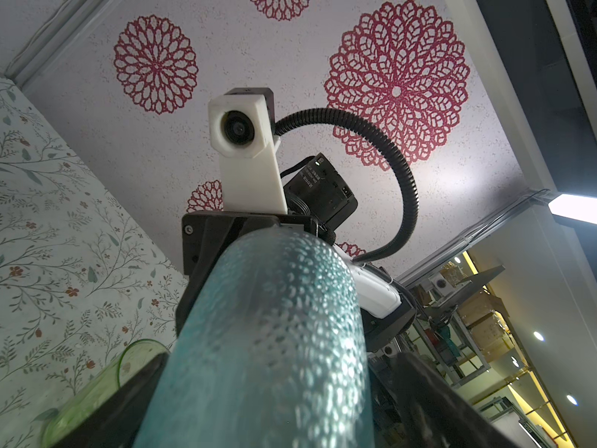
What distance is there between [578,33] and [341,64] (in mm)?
1660

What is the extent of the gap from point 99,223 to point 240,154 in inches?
21.51

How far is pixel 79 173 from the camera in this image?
22.14 inches

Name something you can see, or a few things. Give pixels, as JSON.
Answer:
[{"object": "light-blue tumbler", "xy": [268, 329]}]

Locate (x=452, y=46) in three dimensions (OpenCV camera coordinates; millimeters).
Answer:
(381, -413, 635)

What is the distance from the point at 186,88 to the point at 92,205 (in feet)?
1.133

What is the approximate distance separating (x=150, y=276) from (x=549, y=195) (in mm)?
1034

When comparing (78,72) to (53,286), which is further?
(78,72)

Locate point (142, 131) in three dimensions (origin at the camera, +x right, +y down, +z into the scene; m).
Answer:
(-0.416, -0.231, 0.647)

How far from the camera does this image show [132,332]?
17.93 inches

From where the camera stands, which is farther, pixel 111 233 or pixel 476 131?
pixel 476 131

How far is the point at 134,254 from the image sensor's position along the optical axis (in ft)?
1.873

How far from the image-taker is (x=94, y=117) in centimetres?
63.2

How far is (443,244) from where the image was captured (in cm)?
77.8

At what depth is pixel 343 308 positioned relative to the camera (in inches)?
3.60

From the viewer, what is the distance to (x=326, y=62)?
2.068 feet

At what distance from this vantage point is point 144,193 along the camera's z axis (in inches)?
27.01

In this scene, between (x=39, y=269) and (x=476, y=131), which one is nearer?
(x=39, y=269)
